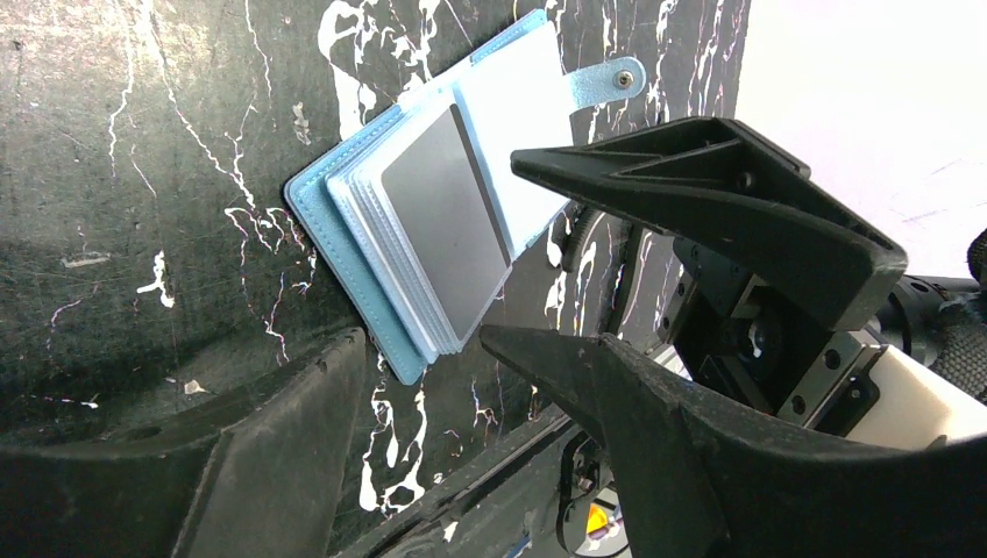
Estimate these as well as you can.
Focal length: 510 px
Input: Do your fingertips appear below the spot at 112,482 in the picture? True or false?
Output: False
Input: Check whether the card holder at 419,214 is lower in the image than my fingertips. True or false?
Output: False
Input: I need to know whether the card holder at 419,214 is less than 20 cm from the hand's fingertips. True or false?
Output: True
